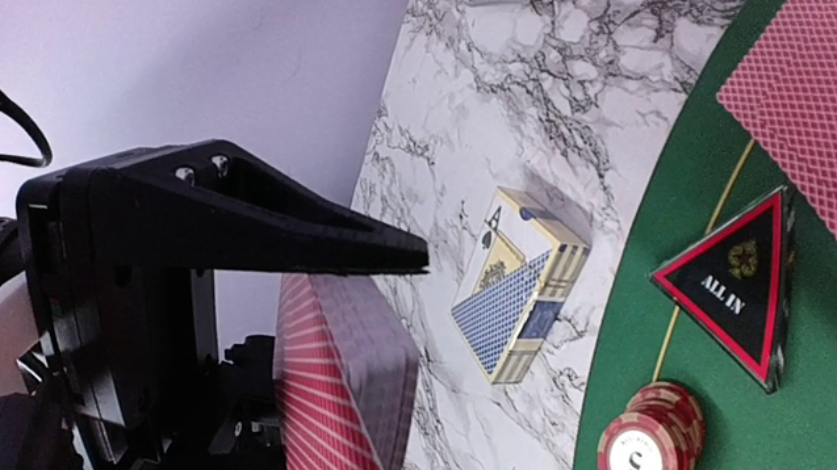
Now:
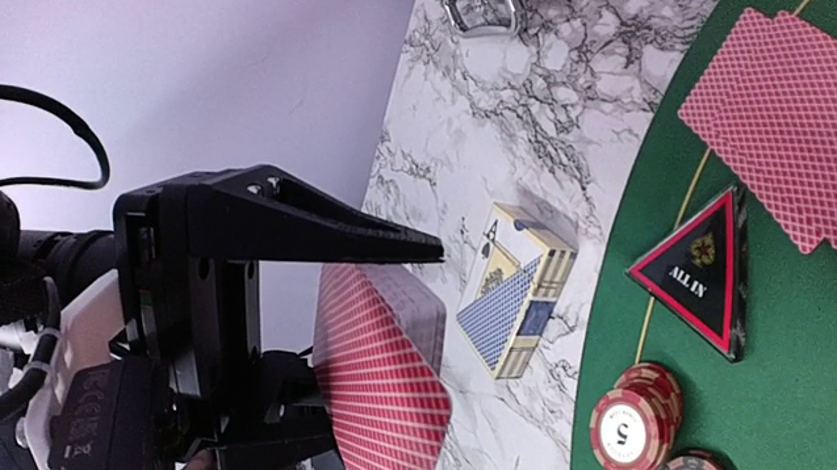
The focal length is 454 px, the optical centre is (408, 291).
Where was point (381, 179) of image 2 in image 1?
[377, 156]
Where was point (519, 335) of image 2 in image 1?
[521, 338]
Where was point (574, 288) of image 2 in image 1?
[586, 288]
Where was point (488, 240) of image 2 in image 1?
[489, 229]
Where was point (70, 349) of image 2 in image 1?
out of view
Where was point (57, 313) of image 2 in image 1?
out of view
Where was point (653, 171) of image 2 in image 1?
[685, 161]
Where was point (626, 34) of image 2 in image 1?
[655, 5]
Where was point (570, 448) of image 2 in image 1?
[572, 466]
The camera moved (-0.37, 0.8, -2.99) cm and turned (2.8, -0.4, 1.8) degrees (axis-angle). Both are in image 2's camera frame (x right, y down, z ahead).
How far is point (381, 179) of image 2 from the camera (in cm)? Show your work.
Same point in image 1: (377, 156)
Lens distortion: small
Corrected for the turn = (377, 156) rotated by (-2.8, 0.4, -1.8) degrees = (377, 181)
Shift in x = 377 - 381 = -4 px, too small to triangulate
Depth ≈ 53.0 cm
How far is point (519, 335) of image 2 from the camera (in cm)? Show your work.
Same point in image 1: (521, 338)
Lens distortion: small
Corrected for the turn = (521, 338) rotated by (-2.8, 0.4, -1.8) degrees = (527, 357)
Shift in y = 357 - 335 = 22 px
Pixels from centre = 357 - 291 = 66 px
Depth = (focal length * move down - pixels from centre * move ahead) / shift = (454 * 0.8 - 66 * (-2.99)) / 22 = (363.2 - (-197.34)) / 22 = 560.54 / 22 = 25.5 cm
